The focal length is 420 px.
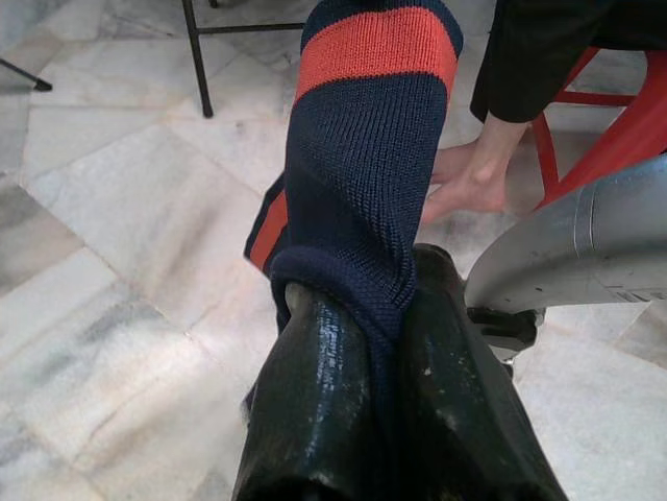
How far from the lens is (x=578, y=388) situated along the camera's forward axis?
2.463ft

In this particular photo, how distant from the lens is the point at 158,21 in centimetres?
112.2

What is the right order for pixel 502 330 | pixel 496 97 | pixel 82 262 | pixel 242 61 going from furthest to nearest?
pixel 242 61
pixel 82 262
pixel 496 97
pixel 502 330

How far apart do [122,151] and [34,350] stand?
45.2 centimetres

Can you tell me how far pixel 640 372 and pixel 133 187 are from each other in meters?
1.08

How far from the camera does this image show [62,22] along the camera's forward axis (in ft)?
3.64

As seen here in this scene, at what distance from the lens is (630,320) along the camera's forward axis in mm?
808

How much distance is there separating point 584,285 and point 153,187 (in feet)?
2.77

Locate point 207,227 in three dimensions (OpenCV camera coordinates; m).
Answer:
(-0.262, -0.054, 0.871)

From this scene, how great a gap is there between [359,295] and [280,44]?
1189 millimetres

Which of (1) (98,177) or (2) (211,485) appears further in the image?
(1) (98,177)

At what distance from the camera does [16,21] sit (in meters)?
1.10

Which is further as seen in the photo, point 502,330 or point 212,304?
point 212,304

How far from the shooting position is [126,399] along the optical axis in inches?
28.53

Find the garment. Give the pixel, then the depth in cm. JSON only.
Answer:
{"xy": [365, 158], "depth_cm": 8.0}

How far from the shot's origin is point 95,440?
69.5 centimetres

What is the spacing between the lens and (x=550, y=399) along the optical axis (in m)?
0.74

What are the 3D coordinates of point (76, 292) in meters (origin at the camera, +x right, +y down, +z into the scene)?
(-0.498, 0.077, 0.804)
